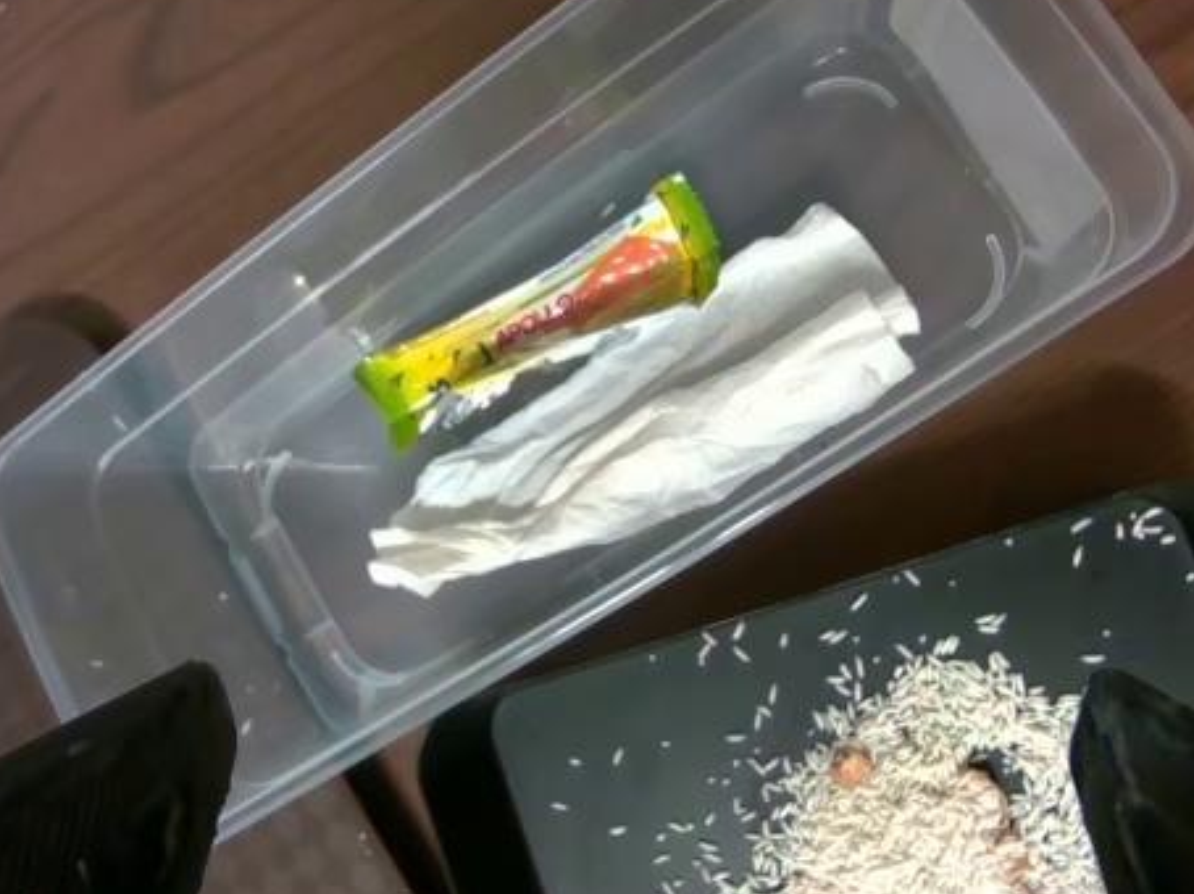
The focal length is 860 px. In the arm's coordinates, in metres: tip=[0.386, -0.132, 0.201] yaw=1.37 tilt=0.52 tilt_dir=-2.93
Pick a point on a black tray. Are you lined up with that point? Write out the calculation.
Black tray: at (1190, 606)
Going straight down, the gripper lands at: (776, 554)
Error right in the picture ≈ 0.131 m
Error up in the picture ≈ -0.012 m
Picture right, in the arm's axes = (cos(yaw), sin(yaw)) = (cos(1.37), sin(1.37)) = (0.199, 0.980)
Picture up, in the arm's axes = (-sin(yaw), cos(yaw)) = (-0.980, 0.199)
Move = error right · picture right + error up · picture up = 0.131 · (0.199, 0.980) + (-0.012) · (-0.980, 0.199) = (0.038, 0.126) m
New position = tip + move = (0.386, -0.132) + (0.038, 0.126) = (0.424, -0.006) m
Length of the move = √(0.038² + 0.126²) = 0.132 m
Lined up (within 0.02 m)? 0.132 ≥ 0.02, so no
